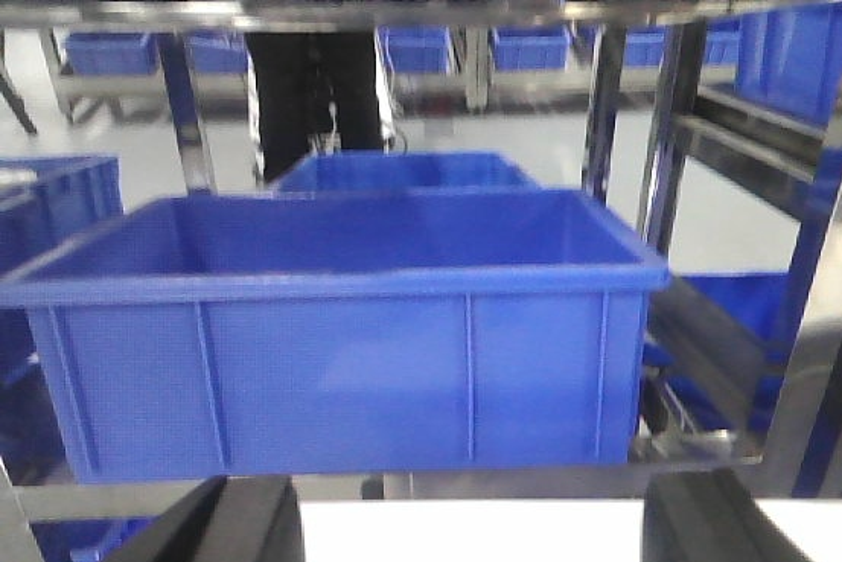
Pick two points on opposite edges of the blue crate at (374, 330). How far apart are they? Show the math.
True span ≈ 43.0 cm
Endpoints: (38, 342), (644, 321)
Apparent span = sqrt((644 - 38)^2 + (342 - 321)^2) = 606 px
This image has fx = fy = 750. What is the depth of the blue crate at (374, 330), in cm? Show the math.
Distance = focal length * true span / apparent span = 750 * 43.0 / 606 = 53.2 cm
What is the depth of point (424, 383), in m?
0.555
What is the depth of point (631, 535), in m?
0.481
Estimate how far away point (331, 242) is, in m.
0.817
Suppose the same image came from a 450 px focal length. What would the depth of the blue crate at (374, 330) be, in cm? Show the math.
Distance = focal length * true span / apparent span = 450 * 43.0 / 606 = 31.9 cm
